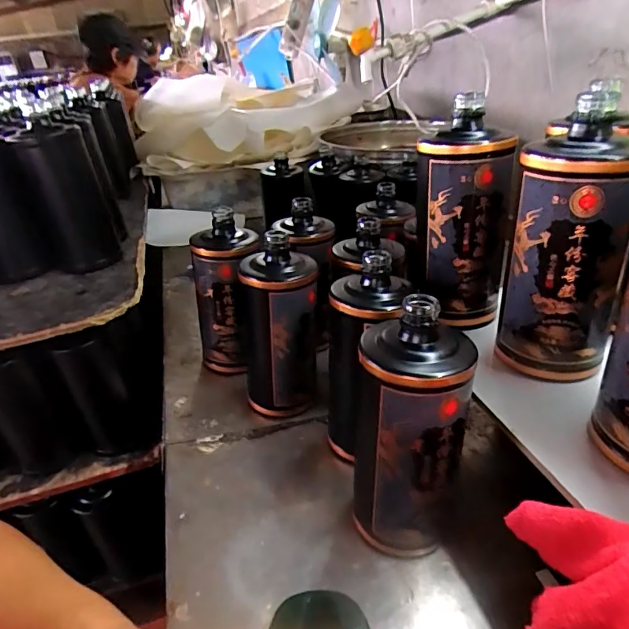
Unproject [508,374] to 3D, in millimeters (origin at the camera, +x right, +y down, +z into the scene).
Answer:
(157, 49, 374)

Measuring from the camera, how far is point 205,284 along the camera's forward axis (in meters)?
0.540

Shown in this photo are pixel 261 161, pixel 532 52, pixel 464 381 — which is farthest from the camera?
pixel 261 161

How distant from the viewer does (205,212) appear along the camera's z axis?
105.8cm

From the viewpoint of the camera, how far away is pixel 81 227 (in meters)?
0.593

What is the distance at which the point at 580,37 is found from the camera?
686mm

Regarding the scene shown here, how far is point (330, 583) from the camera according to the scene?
336mm

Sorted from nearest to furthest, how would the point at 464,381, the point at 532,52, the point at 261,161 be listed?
the point at 464,381 < the point at 532,52 < the point at 261,161

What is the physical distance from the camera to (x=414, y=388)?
0.293m

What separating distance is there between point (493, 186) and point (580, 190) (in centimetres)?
8.7

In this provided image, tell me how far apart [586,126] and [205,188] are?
35.55 inches

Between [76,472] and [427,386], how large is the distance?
19.24 inches

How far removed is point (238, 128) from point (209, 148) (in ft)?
0.272

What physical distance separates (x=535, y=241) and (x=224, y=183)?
86.8 centimetres

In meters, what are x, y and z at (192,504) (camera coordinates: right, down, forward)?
(-0.108, 0.168, 0.411)

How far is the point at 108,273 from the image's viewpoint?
590 mm

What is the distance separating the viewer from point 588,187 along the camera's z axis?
291 mm

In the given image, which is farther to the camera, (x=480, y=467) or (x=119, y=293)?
(x=119, y=293)

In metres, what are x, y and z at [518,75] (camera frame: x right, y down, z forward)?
(0.365, -0.429, 0.830)

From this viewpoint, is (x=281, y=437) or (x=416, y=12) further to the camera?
(x=416, y=12)

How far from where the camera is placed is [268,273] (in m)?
0.448

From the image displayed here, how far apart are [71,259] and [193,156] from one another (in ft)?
1.759

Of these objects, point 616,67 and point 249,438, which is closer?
point 249,438
